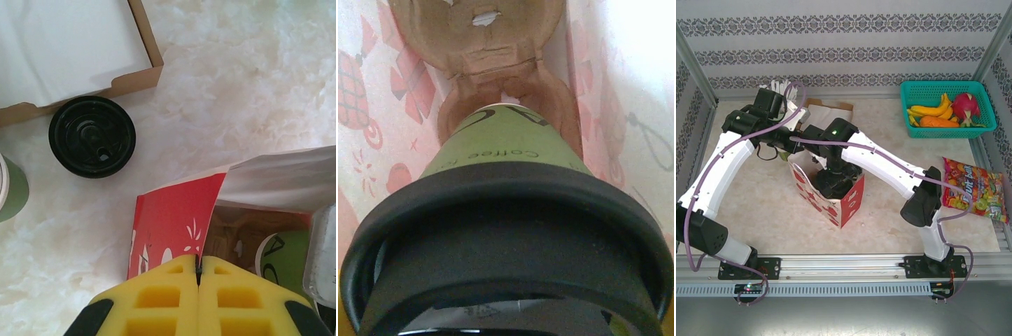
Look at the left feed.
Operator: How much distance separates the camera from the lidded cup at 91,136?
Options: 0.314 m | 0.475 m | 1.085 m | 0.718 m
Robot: 0.314 m
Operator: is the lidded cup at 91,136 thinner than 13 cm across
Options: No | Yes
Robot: Yes
